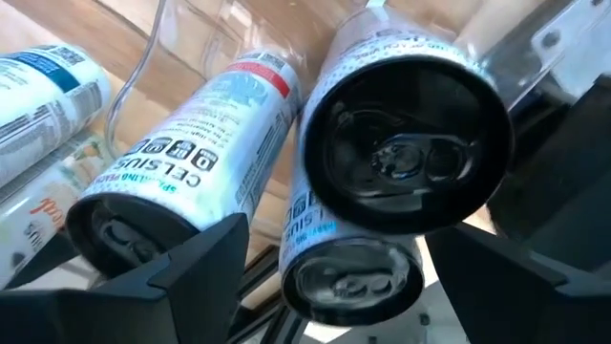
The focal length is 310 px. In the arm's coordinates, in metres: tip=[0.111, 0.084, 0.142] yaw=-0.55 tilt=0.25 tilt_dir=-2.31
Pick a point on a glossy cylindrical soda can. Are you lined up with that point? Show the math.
Glossy cylindrical soda can: at (350, 268)
Going straight down, the gripper lands at: (341, 225)
Error right in the picture ≈ 0.004 m
Error up in the picture ≈ -0.014 m
Picture right, in the arm's axes = (cos(yaw), sin(yaw)) = (cos(-0.55), sin(-0.55)) = (0.853, -0.523)
Picture up, in the arm's axes = (-sin(yaw), cos(yaw)) = (0.523, 0.853)
Move = error right · picture right + error up · picture up = 0.004 · (0.853, -0.523) + (-0.014) · (0.523, 0.853) = (-0.004, -0.014) m
Target = tip + move = (0.111, 0.084) + (-0.004, -0.014) = (0.107, 0.070) m
Distance to move = √((-0.004)² + (-0.014)²) = 0.015 m
Lined up (within 0.02 m)? 0.015 < 0.02, so yes
